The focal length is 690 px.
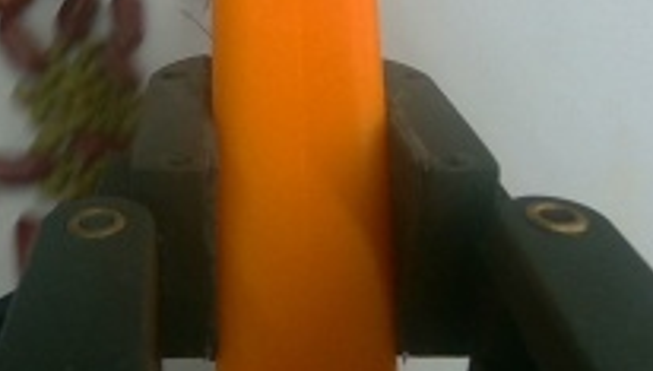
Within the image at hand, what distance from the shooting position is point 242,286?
3.16 inches

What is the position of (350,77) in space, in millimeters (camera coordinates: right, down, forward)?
(3, -13, 82)

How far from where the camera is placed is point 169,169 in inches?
2.87

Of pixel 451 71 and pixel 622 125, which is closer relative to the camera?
pixel 451 71

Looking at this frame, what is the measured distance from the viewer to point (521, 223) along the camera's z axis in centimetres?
7.6

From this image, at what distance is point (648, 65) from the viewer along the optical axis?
253mm

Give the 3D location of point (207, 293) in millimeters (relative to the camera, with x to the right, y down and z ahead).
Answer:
(-14, 12, 78)

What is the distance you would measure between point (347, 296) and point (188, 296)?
0.71 inches

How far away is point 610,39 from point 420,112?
18.5 cm

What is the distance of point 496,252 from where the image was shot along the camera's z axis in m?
0.08

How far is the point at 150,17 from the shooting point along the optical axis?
0.17 meters

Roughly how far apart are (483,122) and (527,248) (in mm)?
148

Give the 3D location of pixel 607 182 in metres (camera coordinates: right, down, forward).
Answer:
(0.088, -0.002, 0.233)

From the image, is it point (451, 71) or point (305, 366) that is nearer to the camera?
point (305, 366)

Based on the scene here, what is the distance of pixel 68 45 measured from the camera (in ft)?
0.53

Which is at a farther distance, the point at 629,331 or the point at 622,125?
the point at 622,125

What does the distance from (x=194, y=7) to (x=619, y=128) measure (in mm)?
148

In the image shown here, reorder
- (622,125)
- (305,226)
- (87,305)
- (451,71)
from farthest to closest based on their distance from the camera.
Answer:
(622,125) > (451,71) > (305,226) > (87,305)

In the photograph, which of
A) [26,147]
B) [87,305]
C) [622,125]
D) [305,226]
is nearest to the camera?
[87,305]

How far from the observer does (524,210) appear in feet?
0.26

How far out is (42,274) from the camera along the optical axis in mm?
62

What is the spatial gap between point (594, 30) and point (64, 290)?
0.23 meters

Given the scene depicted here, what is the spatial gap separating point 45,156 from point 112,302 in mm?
106
